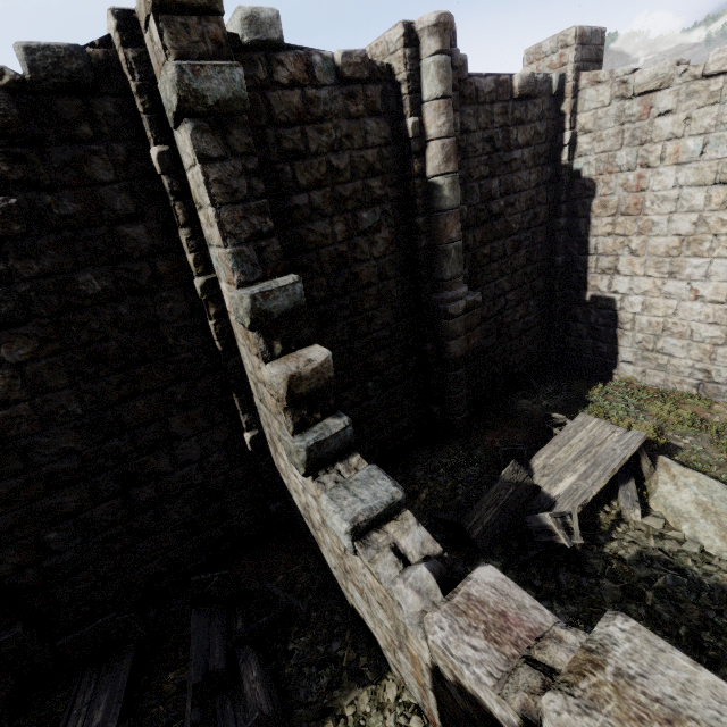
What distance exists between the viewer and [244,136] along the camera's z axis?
4.41m

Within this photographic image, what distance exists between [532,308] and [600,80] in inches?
210

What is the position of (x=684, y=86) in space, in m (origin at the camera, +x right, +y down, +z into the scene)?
(6.34, -5.46, 7.18)

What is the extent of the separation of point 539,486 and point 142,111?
867 centimetres

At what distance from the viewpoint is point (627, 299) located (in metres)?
9.27

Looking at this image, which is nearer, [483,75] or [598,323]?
[483,75]

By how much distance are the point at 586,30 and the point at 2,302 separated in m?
12.3

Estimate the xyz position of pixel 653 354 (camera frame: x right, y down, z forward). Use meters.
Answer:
(7.39, -0.22, 9.25)

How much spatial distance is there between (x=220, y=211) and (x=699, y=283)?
9.79 meters

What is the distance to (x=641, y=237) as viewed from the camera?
8.59 meters

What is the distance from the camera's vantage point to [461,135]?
755 centimetres

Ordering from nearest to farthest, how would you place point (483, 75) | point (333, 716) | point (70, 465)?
point (333, 716)
point (70, 465)
point (483, 75)

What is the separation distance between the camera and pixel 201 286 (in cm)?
526

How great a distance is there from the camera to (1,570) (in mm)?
5051

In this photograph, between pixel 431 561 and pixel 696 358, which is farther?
pixel 696 358

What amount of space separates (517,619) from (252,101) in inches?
273

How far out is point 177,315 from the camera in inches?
215

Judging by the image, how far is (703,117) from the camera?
710 cm

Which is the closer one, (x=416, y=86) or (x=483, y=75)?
(x=416, y=86)

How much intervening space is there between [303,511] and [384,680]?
2.40 meters

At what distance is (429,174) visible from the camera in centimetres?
691

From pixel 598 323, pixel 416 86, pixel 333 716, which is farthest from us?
pixel 598 323

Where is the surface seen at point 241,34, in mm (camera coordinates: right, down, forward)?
(-1677, -4516, 4992)
